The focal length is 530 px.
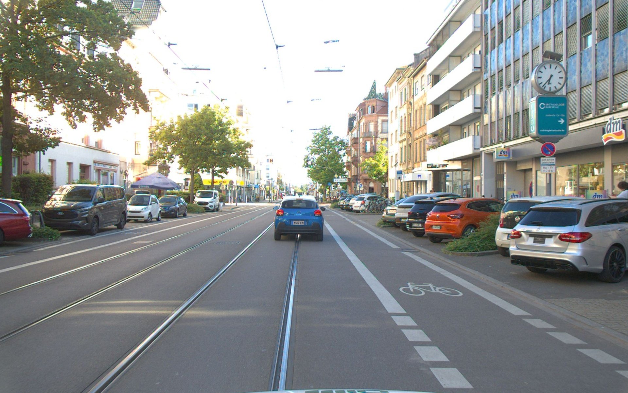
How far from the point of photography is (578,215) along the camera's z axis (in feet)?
31.3

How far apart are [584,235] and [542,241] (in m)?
0.78

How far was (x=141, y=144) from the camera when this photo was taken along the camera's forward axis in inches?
2111

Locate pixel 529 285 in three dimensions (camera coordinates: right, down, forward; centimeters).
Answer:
(373, 154, 935)

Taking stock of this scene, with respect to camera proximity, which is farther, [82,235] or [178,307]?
[82,235]

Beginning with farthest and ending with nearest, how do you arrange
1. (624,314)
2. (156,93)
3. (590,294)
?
1. (156,93)
2. (590,294)
3. (624,314)

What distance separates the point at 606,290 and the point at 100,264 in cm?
1012

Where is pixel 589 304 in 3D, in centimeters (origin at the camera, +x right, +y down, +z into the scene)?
(392, 154, 766)

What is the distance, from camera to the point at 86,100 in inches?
814

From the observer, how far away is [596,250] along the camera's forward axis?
9.29 m

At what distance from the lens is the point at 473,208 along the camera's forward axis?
55.3 feet

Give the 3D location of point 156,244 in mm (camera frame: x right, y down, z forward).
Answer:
(-5123, 1541, 16619)

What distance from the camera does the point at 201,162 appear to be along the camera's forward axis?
5369 cm

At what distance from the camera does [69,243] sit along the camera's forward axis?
17812 millimetres

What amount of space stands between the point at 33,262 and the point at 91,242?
5.72 metres

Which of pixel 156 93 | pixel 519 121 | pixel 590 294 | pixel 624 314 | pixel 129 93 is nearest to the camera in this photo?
pixel 624 314

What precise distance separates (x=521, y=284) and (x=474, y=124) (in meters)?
33.1

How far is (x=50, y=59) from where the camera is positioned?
15.5 meters

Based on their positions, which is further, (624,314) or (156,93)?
(156,93)

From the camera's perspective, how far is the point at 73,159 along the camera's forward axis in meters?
39.7

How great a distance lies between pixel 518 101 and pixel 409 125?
31963 millimetres

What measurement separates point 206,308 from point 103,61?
43.3 ft

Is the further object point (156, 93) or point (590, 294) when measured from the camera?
point (156, 93)
